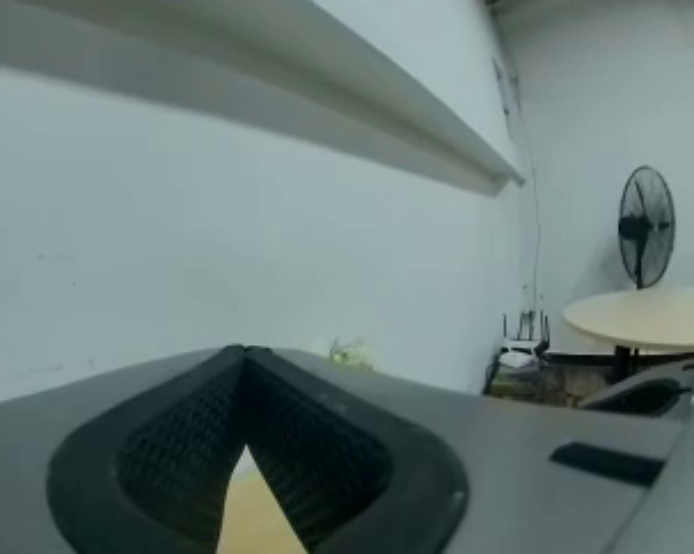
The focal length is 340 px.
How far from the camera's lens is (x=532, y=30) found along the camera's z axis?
2737mm

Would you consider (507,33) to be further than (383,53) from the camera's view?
Yes

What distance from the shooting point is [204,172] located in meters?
0.451

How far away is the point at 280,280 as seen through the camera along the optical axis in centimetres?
60.6

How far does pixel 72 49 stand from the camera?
0.838 ft

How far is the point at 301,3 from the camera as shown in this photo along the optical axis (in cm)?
39.5

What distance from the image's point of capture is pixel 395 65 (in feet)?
2.091

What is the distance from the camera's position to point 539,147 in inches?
109.36

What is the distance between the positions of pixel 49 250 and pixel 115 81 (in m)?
0.230

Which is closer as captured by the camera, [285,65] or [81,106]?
[81,106]

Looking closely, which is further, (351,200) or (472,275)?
(472,275)

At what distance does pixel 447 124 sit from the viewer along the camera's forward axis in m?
1.098

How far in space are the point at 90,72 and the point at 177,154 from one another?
6.38 inches

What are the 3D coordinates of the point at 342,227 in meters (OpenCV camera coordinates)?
(-0.008, -0.106, 0.768)

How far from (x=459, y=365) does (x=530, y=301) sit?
4.958 feet

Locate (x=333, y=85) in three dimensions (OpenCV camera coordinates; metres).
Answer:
(-0.011, -0.420, 0.702)

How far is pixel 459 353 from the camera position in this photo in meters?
1.602

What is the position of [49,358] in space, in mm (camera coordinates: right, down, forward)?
(-311, 111, 294)

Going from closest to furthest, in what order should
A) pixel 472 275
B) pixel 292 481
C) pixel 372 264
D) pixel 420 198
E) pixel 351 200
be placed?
1. pixel 292 481
2. pixel 351 200
3. pixel 372 264
4. pixel 420 198
5. pixel 472 275

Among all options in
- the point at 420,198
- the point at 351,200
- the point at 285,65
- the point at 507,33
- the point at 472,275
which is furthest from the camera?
the point at 507,33

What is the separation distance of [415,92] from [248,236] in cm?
57.7

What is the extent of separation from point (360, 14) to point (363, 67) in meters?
0.120

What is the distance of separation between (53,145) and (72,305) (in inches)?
7.38
